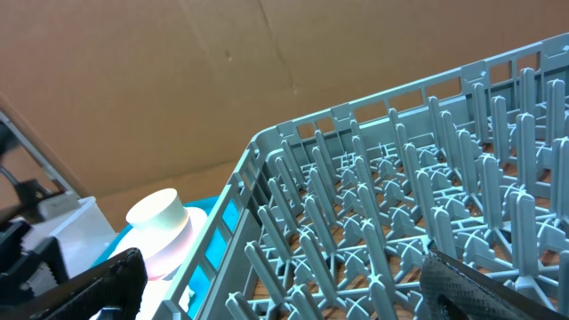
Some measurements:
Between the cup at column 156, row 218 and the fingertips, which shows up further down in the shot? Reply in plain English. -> In the shot, the fingertips appear further down.
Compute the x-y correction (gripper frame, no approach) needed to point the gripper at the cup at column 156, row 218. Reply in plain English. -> Shift 0.170m to the left and 0.162m down.
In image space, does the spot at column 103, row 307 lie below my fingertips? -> Yes.
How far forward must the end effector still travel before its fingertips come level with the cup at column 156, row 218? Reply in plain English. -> 0.246m along the approach axis.
